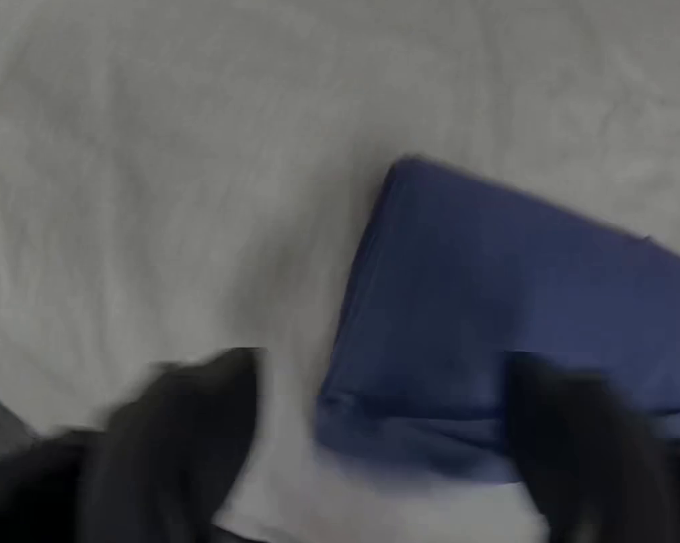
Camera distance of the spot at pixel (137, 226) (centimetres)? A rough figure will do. About 17 cm.
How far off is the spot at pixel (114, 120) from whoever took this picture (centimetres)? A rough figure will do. Estimated at 19 cm.
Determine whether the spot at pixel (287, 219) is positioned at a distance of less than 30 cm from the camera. Yes
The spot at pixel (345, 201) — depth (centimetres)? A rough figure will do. Around 18 cm.
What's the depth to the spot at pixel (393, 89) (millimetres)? 204 mm from the camera.
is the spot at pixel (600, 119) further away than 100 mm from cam Yes
